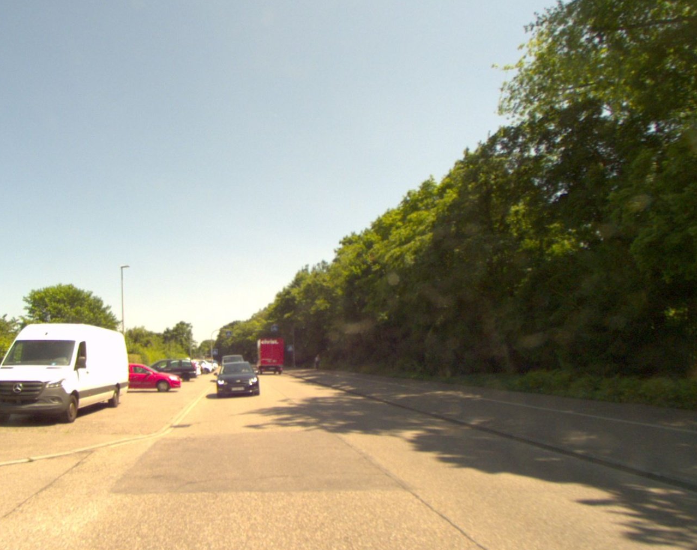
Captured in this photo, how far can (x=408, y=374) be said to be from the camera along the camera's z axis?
22491 mm

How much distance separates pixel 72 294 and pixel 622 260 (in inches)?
1815

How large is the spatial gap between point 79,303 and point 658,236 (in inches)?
1986

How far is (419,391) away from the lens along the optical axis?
50.7ft

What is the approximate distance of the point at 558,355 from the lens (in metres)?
20.3

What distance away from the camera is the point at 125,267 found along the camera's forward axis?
33.2m

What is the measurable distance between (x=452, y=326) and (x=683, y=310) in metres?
8.55

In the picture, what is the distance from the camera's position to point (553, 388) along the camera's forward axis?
575 inches

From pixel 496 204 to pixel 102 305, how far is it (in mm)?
38747

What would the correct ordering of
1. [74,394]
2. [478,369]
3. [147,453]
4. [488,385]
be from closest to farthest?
[147,453] → [74,394] → [488,385] → [478,369]

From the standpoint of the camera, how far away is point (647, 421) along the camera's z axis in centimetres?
926

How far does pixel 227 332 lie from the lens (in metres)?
70.7

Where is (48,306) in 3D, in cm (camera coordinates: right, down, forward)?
(-2970, 261, 4404)

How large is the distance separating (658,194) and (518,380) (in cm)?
613

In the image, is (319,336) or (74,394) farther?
(319,336)

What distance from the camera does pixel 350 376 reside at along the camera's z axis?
23.5 m

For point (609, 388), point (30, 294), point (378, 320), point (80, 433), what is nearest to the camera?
point (80, 433)

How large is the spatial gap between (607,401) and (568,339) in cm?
622

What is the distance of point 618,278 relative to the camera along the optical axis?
14352mm

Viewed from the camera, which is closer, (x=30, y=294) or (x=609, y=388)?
(x=609, y=388)

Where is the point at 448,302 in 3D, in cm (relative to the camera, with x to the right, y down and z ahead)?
(464, 156, 2733)

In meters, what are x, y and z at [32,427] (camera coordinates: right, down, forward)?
(-7.52, 3.55, 10.14)

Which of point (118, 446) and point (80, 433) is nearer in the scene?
point (118, 446)
